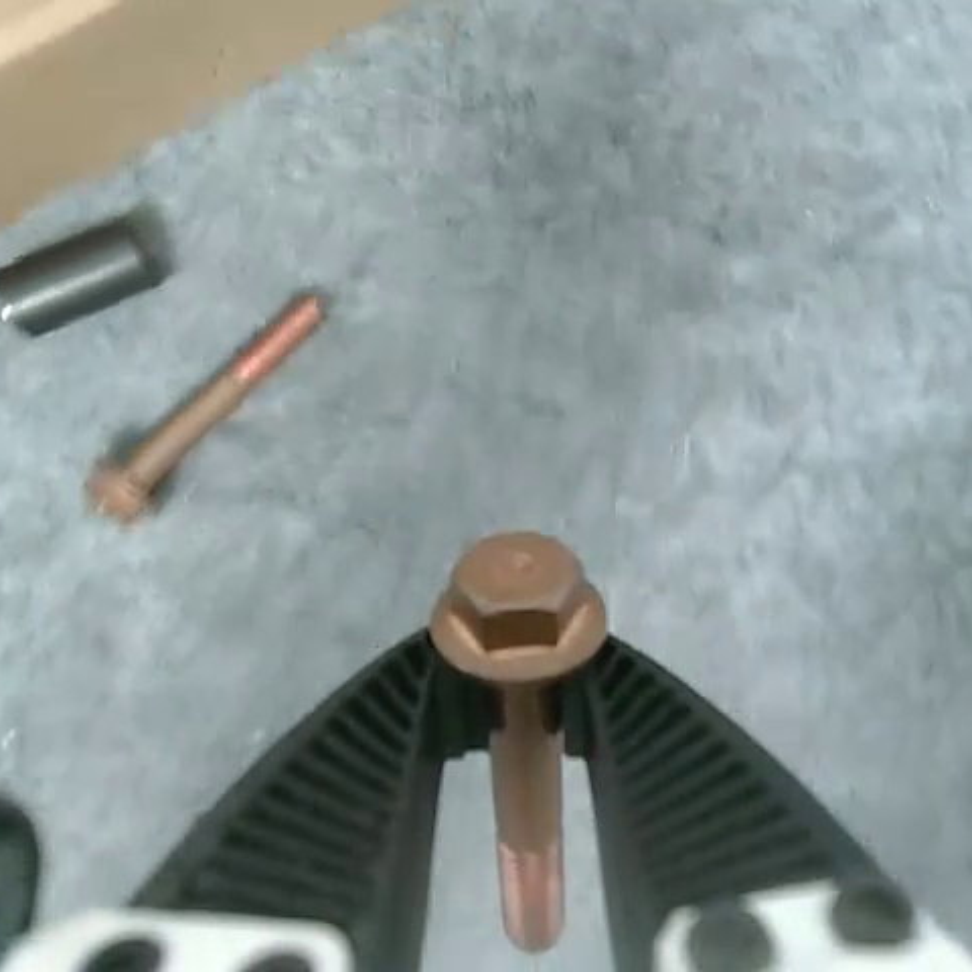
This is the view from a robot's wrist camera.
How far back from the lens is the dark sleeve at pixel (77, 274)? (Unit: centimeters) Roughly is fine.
22 cm
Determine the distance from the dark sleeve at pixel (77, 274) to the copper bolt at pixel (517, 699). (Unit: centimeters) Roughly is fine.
17 cm
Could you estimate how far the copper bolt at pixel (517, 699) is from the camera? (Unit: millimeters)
114 mm
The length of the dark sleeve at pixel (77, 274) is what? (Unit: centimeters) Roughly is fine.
4 cm
